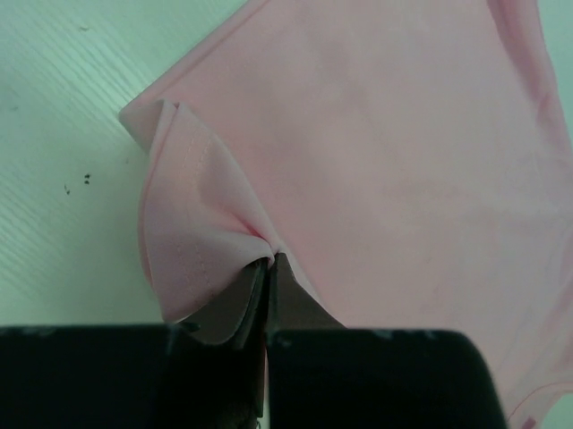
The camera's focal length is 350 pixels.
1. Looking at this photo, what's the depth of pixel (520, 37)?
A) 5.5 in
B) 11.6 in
B)
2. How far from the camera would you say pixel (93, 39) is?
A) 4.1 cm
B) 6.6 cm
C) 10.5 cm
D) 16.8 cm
D)
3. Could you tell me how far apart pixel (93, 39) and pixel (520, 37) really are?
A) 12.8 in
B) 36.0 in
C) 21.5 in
A)
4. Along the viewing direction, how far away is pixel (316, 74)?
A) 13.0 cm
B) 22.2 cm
B)
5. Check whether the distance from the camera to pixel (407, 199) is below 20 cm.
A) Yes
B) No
B)
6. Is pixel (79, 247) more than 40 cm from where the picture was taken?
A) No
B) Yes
A)
